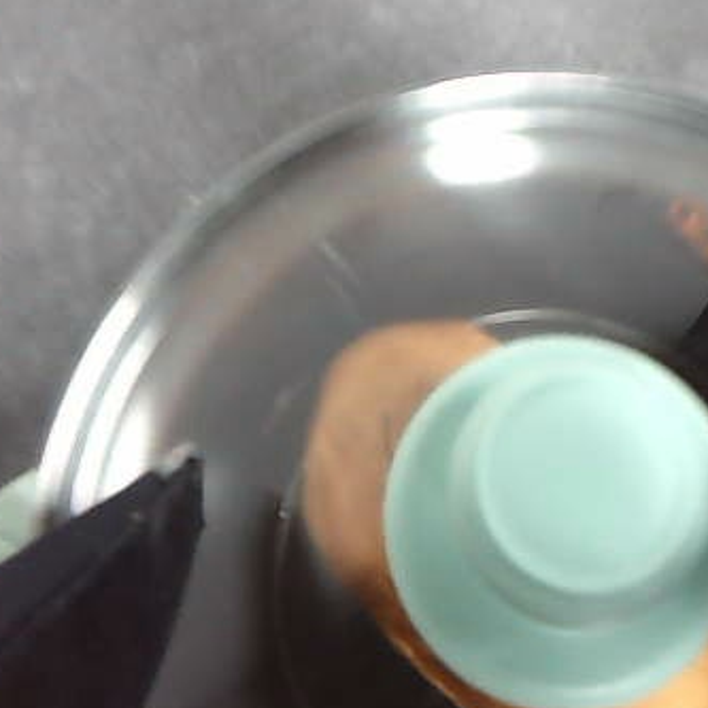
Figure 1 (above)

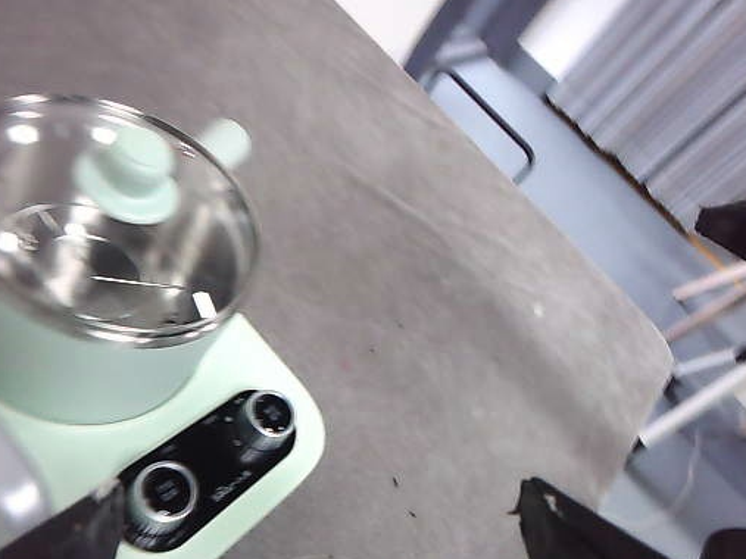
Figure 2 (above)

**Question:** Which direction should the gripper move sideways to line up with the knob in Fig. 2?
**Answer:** left

